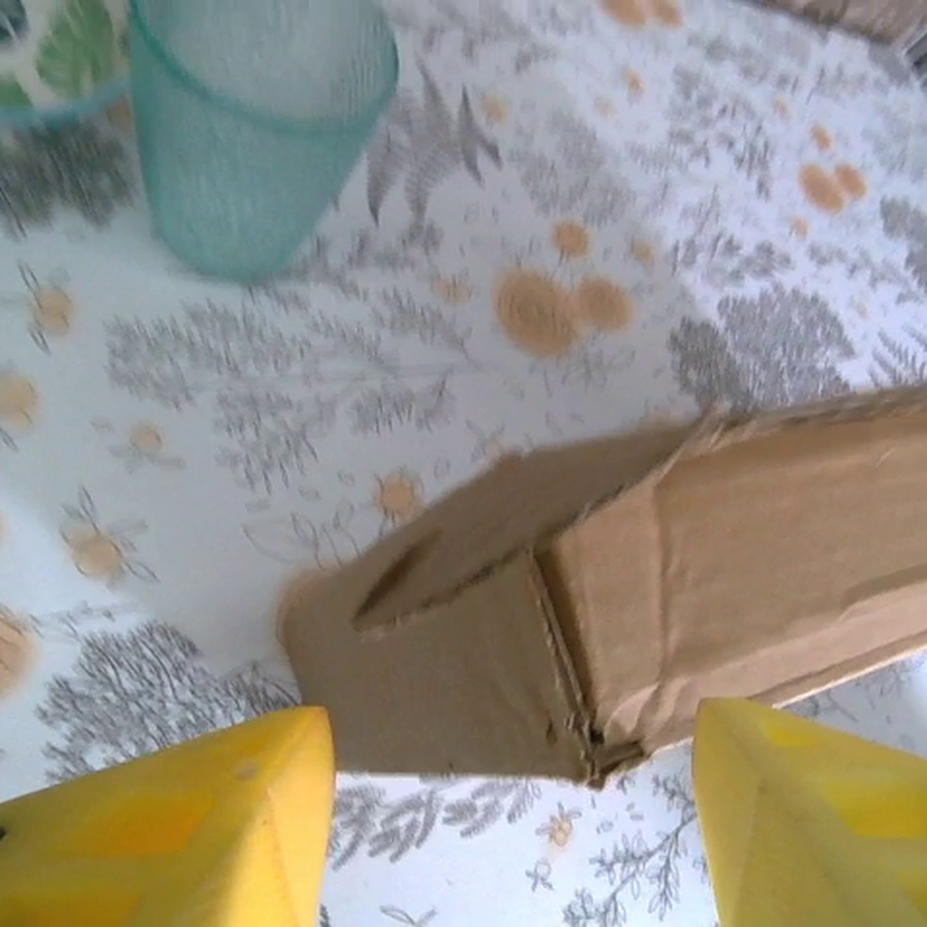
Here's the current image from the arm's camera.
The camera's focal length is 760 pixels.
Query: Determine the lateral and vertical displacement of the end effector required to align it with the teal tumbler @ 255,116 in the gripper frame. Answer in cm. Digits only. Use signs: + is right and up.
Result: [-6.9, 6.8]
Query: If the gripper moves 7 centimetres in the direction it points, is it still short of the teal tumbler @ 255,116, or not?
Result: yes
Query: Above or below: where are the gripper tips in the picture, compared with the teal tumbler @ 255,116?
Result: below
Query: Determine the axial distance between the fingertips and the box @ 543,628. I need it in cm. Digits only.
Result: 2.7
